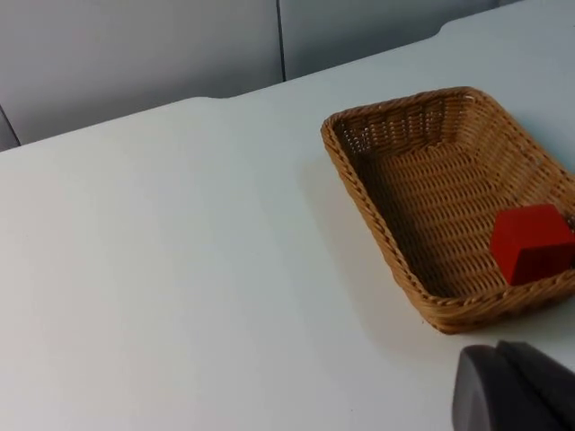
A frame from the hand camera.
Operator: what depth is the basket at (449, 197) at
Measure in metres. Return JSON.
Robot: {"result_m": 0.601}
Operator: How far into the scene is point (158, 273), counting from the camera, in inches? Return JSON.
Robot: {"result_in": 22.2}
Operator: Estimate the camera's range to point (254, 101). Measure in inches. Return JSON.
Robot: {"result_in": 31.2}
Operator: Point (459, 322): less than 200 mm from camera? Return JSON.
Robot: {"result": false}
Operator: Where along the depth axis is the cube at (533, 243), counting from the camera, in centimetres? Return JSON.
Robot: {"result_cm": 48.1}
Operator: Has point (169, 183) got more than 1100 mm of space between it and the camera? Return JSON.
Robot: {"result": false}
